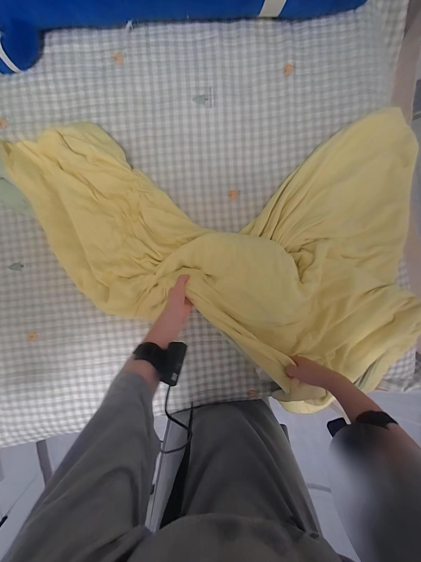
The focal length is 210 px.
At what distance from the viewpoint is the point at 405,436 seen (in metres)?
0.354

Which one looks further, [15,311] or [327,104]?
[15,311]

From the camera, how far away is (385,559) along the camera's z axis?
35.2cm

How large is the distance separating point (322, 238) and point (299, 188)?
0.496ft

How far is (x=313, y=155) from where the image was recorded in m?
0.556

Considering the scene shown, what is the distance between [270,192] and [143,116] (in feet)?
1.372

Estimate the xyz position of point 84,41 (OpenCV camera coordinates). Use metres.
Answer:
(-0.337, -0.645, 0.531)

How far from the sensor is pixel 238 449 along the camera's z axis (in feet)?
1.737

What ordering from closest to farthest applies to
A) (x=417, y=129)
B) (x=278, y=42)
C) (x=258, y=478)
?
(x=258, y=478) < (x=278, y=42) < (x=417, y=129)

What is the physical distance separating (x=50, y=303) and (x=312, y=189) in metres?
0.815

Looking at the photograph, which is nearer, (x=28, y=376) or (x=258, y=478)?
(x=258, y=478)

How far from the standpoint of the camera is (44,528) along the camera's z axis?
18.4 centimetres

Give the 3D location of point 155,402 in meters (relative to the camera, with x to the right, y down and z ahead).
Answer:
(-0.163, 0.354, 0.656)

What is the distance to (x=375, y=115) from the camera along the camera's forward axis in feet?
1.779

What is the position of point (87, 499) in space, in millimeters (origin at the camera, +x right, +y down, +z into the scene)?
(-112, 197, 208)

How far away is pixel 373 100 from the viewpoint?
0.534 metres

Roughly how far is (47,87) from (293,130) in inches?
27.15

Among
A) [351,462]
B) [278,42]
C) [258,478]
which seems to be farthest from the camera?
[278,42]

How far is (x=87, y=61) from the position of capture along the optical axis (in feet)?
1.779

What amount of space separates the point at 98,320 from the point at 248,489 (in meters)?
0.543

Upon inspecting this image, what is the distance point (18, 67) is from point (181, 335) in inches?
33.71

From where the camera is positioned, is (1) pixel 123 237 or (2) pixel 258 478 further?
(1) pixel 123 237

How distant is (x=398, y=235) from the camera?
55.6cm
